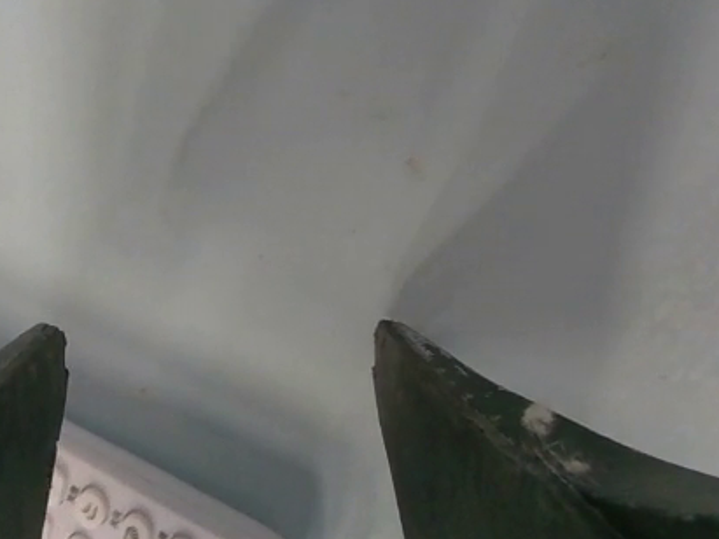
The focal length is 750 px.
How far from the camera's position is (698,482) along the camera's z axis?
79mm

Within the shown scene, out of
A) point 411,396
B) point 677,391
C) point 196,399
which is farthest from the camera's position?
point 196,399

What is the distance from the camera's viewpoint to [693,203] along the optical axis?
0.137m

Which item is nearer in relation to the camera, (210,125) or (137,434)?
(210,125)

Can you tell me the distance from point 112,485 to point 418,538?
0.234 feet

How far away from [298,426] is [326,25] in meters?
0.084

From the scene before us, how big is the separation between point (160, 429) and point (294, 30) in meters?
0.096

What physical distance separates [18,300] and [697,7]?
15.1 centimetres

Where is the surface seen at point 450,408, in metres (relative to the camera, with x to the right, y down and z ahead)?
(0.011, 0.018, 0.104)

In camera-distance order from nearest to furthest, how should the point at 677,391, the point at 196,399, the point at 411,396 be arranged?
the point at 411,396
the point at 677,391
the point at 196,399

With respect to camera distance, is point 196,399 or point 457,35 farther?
point 196,399

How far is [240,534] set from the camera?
0.511 feet

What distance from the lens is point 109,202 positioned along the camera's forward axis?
0.160m

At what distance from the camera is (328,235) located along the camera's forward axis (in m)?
0.152

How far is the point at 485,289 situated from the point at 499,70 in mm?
40

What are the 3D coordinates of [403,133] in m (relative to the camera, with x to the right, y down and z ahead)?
(0.007, -0.025, 0.143)

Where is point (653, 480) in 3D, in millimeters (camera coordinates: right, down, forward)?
(27, 20, 78)

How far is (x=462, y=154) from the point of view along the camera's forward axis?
0.142 m

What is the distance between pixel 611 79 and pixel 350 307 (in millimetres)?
62

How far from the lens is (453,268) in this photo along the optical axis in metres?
0.148

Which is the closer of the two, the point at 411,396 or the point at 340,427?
the point at 411,396

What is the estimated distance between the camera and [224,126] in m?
0.150

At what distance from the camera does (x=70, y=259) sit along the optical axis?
16.6cm
